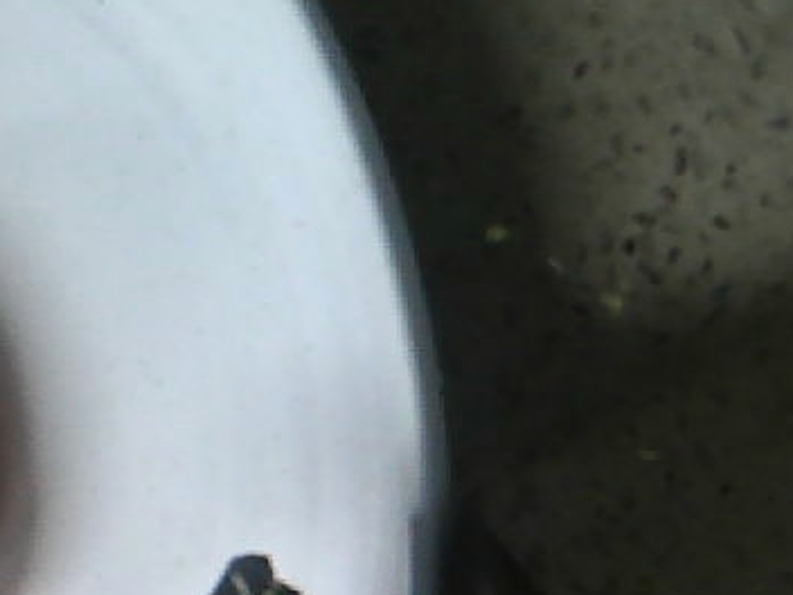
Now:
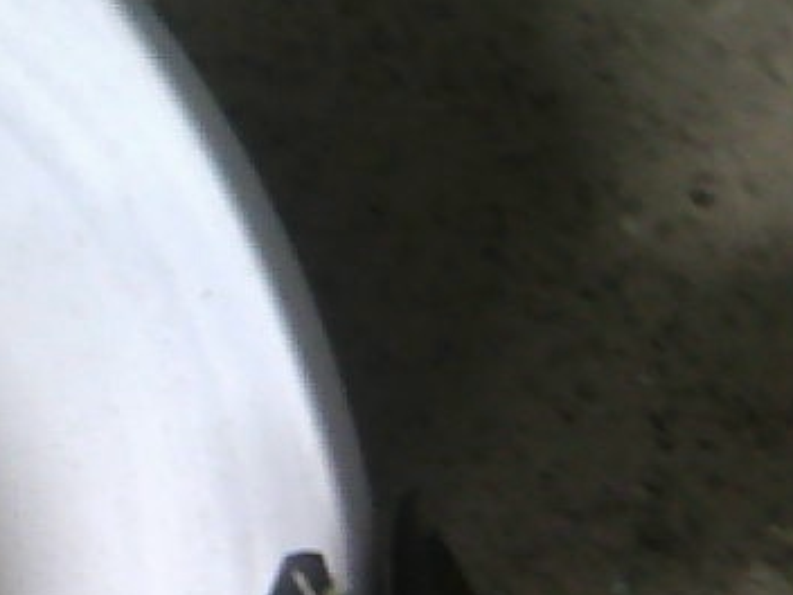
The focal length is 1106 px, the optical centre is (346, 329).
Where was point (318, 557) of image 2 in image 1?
on the gripper
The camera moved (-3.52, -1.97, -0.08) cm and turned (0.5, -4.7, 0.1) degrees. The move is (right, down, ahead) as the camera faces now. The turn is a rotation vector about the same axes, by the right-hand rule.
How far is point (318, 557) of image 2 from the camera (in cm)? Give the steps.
In image 1: it moves with the camera, so can't triangulate
Estimated depth ≈ 11.0 cm
